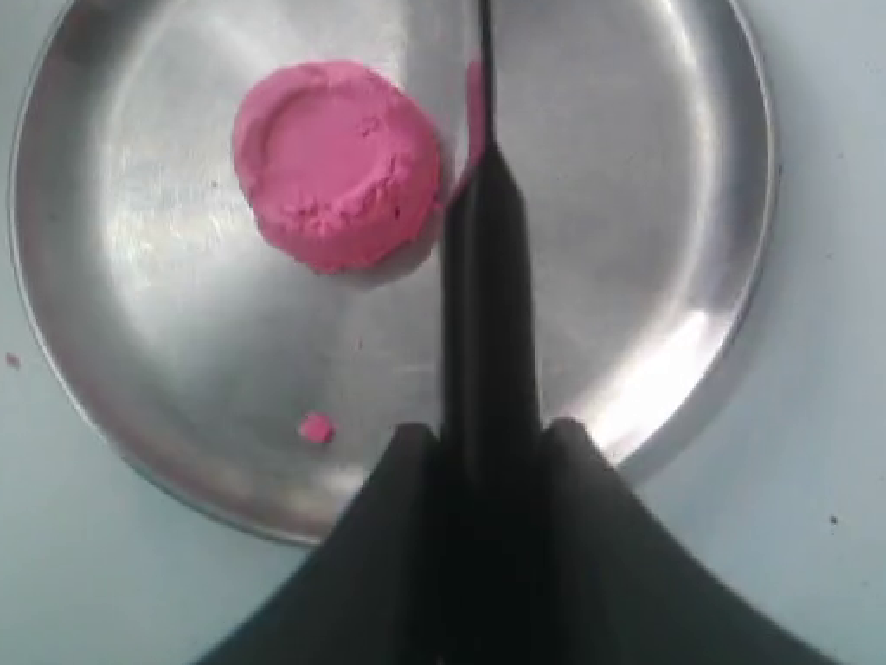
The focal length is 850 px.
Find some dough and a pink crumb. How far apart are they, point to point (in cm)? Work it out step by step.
Dough: at (336, 163), depth ~ 28.3 cm
Pink crumb: at (315, 432), depth ~ 29.0 cm
Offset in the image plane ~ 9.0 cm
Depth offset = 29.0 - 28.3 = 0.7 cm
Total distance = sqrt(offset in the image plane**2 + depth offset**2) = sqrt(9.0**2 + 0.7**2) = 9.0 cm
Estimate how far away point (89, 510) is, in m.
0.297
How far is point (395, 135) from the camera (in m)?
0.284
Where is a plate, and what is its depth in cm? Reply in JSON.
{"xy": [648, 193], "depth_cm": 29.5}
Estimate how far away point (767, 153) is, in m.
0.287
